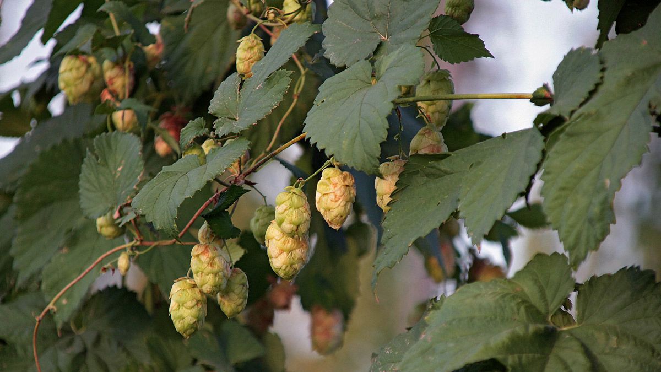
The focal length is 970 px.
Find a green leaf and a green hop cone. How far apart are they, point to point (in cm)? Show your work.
Green leaf: pixel (459, 190), depth ~ 50.5 cm
Green hop cone: pixel (335, 196), depth ~ 51.3 cm
Difference in the image plane ~ 6.4 cm
Depth difference = 51.3 - 50.5 = 0.8 cm
Total distance = sqrt(difference in the image plane**2 + depth difference**2) = sqrt(6.4**2 + 0.8**2) = 6.4 cm
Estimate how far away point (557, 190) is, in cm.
44.0
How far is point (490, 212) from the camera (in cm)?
46.6
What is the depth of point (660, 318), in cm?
49.5
